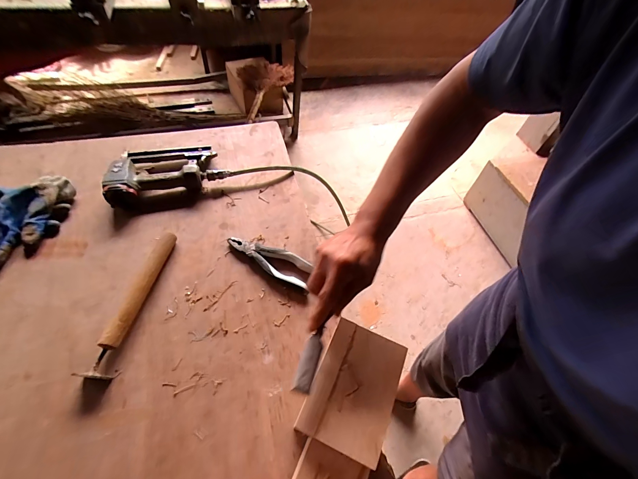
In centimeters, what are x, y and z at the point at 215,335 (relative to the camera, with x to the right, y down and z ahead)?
(-18.1, 16.8, 52.0)

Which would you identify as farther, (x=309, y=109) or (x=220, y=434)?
(x=309, y=109)

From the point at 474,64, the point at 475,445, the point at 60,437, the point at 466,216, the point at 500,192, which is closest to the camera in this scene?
the point at 474,64

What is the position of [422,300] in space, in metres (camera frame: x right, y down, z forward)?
(0.526, 0.308, 1.504)

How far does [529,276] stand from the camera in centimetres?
30.3

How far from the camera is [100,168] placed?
0.72 meters

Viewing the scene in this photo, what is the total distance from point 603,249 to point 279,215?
1.806ft

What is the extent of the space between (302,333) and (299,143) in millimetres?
2087

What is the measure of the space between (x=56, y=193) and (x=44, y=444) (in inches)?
19.06

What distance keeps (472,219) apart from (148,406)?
1.98 metres

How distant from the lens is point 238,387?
0.47 meters

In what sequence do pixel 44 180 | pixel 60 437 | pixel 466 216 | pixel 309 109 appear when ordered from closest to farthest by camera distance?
pixel 60 437 → pixel 44 180 → pixel 466 216 → pixel 309 109

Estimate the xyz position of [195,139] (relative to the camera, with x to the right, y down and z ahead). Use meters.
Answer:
(-0.340, -0.276, 0.819)

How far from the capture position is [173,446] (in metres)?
0.43

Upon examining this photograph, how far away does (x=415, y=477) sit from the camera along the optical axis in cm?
98.4

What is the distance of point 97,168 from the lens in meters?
0.72

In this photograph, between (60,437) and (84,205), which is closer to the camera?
(60,437)

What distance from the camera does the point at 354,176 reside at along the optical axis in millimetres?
2086

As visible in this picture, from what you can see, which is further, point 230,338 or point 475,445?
point 475,445

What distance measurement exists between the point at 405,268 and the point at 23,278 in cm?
145.0

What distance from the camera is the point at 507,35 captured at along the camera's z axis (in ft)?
0.98

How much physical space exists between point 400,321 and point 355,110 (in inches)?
77.16

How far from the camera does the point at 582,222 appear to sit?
224mm
